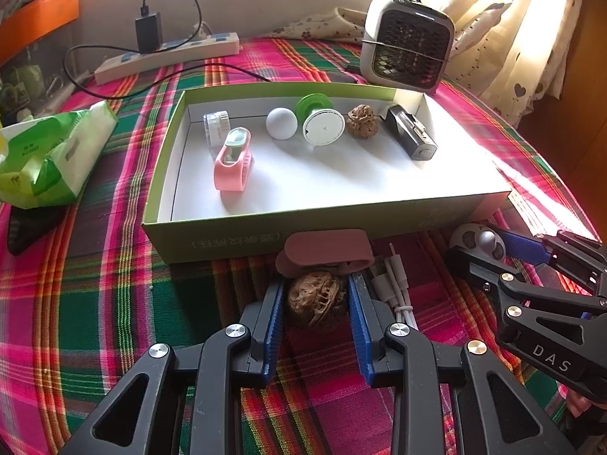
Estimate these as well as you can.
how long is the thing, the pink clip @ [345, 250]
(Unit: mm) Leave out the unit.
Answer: 47
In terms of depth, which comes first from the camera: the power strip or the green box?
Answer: green box
